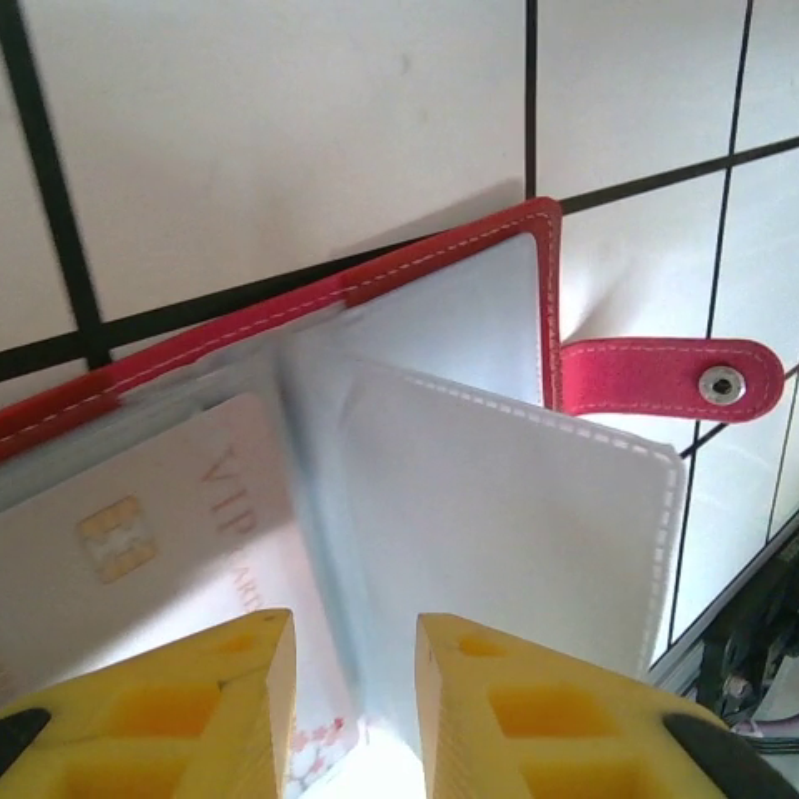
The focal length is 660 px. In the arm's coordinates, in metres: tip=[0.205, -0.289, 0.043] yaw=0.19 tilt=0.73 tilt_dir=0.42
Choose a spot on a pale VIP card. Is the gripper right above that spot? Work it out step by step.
Pale VIP card: pixel (173, 540)
Going straight down, the gripper lands at: (260, 571)
Error right in the picture: about -0.014 m
Error up in the picture: about 0.011 m
Picture right, in the arm's axes = (cos(yaw), sin(yaw)) = (cos(0.19), sin(0.19)) = (0.982, 0.189)
Picture up, in the arm's axes = (-sin(yaw), cos(yaw)) = (-0.189, 0.982)
Move = error right * picture right + error up * picture up = -0.014 * (0.982, 0.189) + 0.011 * (-0.189, 0.982) = (-0.016, 0.008) m
Goal = tip + move = (0.205, -0.289) + (-0.016, 0.008) = (0.189, -0.281) m
Distance to move = sqrt((-0.016)^2 + 0.008^2) = 0.018 m
Lined up (within 0.02 m)? 0.018 < 0.02, so yes
